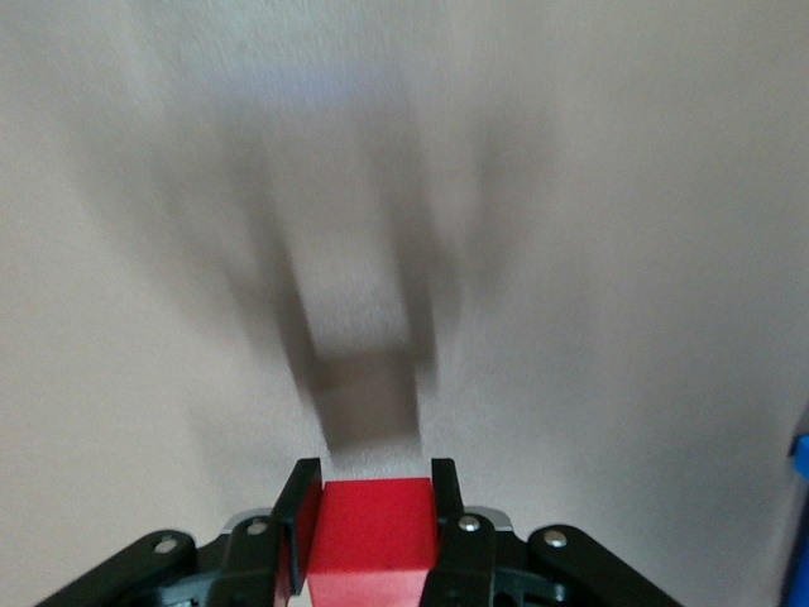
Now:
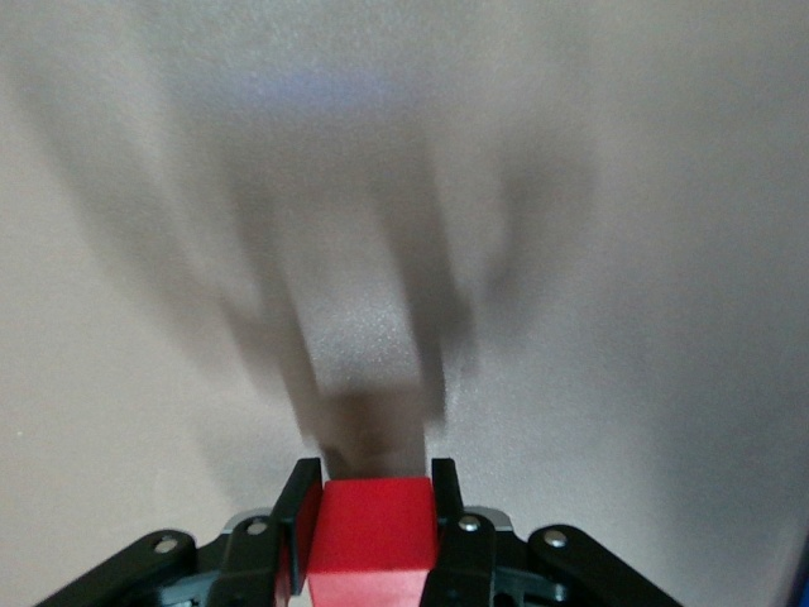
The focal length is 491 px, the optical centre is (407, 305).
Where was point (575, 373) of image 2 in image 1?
hidden
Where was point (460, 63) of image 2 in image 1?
[520, 423]
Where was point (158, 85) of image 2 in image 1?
[326, 442]
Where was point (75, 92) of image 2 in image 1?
[271, 448]
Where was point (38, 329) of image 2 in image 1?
hidden
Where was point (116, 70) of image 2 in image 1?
[300, 436]
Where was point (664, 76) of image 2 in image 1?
[646, 422]
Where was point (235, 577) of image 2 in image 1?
on the gripper
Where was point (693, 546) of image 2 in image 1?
out of view
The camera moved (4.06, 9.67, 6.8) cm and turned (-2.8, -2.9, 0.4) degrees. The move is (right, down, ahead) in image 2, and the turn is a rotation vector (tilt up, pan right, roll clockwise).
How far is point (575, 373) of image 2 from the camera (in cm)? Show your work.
In image 1: hidden, so can't triangulate
Depth by eye ≈ 16.4 cm
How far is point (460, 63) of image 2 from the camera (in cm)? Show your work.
In image 1: (520, 423)
Lens distortion: small
Without the rotation = (520, 423) rotated by (2.8, 2.9, -0.4) degrees = (546, 398)
Shift in y = 398 - 63 = 335 px
Pixels from centre = 398 - 305 = 93 px
Depth = (focal length * move down - pixels from centre * move ahead) / shift = (491 * 9.67 - 93 * 6.8) / 335 = (4747.97 - 632.4) / 335 = 4115.57 / 335 = 12.3 cm
